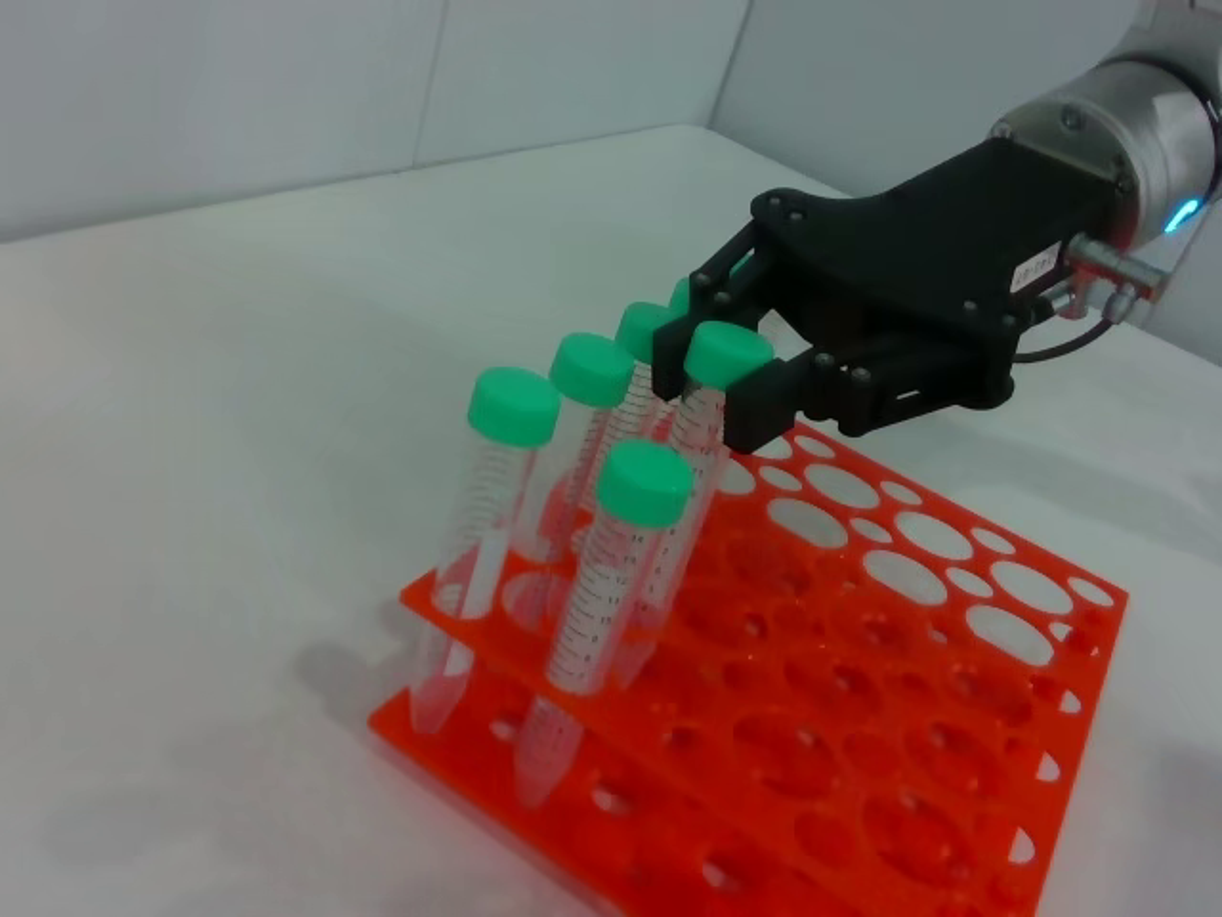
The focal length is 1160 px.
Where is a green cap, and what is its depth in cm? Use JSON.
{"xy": [646, 482], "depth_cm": 25.6}
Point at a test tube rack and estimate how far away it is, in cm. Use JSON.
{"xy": [749, 797], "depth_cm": 27.7}
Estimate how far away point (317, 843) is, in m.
0.30
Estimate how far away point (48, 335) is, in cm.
44.9
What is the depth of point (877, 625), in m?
0.38
